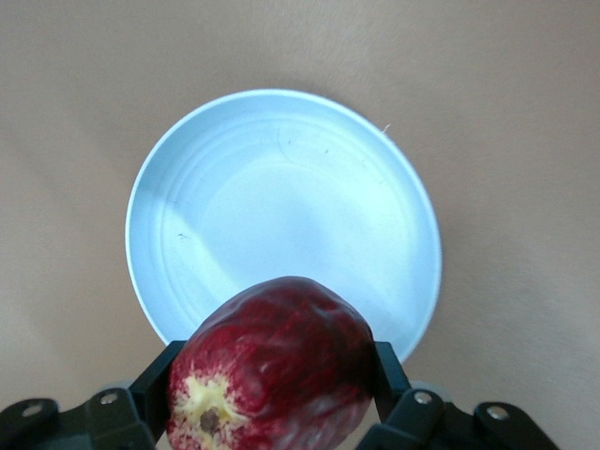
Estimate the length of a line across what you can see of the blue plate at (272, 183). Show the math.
Physical size ≈ 19.1 cm
Opposite edges: (128, 209), (438, 232)
Size in the image = √((438 − 128)² + (232 − 209)²) = 311 px
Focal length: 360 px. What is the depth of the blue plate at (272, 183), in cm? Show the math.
Distance from the camera = focal length × physical size / size in the image = 360 × 19.1 / 311 = 22.1 cm
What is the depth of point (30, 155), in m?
0.279
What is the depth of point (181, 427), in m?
0.125
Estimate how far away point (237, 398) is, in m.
0.123
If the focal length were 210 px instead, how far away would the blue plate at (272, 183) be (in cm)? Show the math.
Distance from the camera = focal length × physical size / size in the image = 210 × 19.1 / 311 = 12.9 cm
